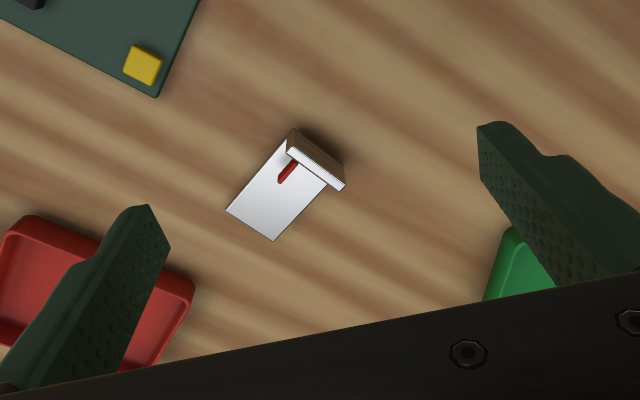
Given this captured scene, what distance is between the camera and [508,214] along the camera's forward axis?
12.9 cm

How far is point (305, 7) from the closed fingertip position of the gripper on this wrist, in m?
0.183

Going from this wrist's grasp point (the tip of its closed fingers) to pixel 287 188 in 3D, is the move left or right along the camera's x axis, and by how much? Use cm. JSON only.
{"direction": "left", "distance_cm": 2.3}

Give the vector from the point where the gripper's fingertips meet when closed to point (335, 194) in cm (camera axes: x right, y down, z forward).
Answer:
(1.5, -0.1, 20.6)

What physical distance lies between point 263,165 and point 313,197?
4.7cm

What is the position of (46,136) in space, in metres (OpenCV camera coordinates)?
(-0.201, -0.047, 0.328)

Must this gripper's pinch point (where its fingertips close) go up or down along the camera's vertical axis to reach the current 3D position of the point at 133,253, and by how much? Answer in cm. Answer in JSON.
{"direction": "down", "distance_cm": 1.9}

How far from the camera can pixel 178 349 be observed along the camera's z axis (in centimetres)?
44.2

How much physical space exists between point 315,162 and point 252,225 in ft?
0.295

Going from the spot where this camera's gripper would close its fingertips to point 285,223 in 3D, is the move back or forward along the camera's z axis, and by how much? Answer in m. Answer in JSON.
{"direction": "forward", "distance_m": 0.212}

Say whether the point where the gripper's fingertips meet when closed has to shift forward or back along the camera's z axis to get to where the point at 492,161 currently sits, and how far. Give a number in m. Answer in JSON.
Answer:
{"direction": "back", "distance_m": 0.020}

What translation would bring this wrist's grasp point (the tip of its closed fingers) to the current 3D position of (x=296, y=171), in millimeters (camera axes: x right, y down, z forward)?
(-16, -19, 189)

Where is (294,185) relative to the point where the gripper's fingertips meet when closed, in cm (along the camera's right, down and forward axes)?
(-1.7, -0.8, 19.5)

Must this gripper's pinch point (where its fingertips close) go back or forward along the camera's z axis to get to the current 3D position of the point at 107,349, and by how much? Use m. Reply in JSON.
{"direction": "back", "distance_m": 0.038}

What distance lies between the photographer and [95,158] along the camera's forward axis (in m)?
0.338

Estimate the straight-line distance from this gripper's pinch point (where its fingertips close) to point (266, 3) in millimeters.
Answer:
185

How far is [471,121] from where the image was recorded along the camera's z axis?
331 millimetres

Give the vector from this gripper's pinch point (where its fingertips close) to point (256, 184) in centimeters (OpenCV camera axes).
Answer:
(-4.7, -0.9, 19.3)

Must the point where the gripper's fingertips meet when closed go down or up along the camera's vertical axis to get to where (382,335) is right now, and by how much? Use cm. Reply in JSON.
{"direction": "down", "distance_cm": 2.2}

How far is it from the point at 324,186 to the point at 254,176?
54 mm
